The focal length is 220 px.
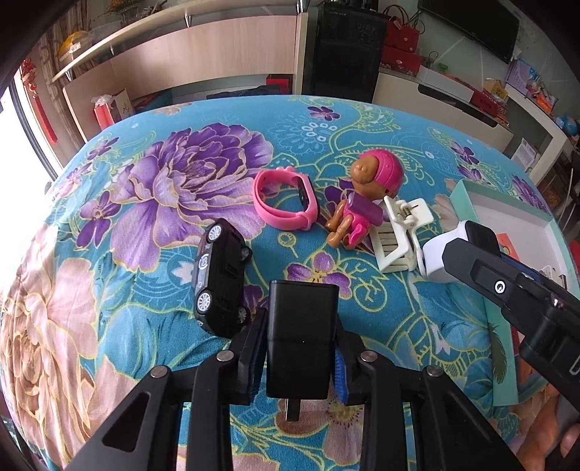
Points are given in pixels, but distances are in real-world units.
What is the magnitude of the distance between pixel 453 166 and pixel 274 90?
110.4 centimetres

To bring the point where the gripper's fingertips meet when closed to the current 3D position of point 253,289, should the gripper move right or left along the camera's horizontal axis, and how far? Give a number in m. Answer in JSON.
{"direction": "left", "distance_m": 0.026}

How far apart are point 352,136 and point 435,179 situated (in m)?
0.115

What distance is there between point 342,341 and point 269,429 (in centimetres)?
7.4

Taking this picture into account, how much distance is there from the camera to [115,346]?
111 millimetres

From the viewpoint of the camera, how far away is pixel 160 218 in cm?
16.8

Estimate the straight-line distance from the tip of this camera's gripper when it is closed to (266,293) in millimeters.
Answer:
24

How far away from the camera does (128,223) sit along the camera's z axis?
164mm

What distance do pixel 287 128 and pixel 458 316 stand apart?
0.878ft

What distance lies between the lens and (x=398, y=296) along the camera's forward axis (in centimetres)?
14.7

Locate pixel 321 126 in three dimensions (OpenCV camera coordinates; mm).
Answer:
(34, -163, 245)

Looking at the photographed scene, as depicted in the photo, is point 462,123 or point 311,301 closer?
point 311,301

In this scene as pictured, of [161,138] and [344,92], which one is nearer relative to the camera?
[161,138]

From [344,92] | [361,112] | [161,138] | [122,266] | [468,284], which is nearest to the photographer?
[468,284]

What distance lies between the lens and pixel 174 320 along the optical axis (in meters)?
0.127

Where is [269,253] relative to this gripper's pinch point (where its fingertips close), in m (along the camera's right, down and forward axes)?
(-0.017, -0.036, 0.027)

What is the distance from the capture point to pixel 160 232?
0.162m

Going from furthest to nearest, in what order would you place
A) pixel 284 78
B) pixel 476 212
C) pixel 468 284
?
1. pixel 284 78
2. pixel 476 212
3. pixel 468 284

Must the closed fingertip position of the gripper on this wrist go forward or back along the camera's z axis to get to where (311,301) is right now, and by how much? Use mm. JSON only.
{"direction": "back", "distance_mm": 41}

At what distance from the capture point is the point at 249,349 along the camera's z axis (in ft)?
0.265

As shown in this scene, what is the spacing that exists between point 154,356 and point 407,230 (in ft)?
0.621

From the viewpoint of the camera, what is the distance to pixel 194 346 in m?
0.121

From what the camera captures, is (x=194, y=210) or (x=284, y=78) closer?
(x=194, y=210)

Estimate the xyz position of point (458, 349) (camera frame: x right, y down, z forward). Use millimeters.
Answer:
(125, 71, 124)

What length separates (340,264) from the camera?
158mm

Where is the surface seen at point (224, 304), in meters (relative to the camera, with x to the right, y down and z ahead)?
(-0.038, 0.027, 0.115)

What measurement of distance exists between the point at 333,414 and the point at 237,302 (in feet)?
0.296
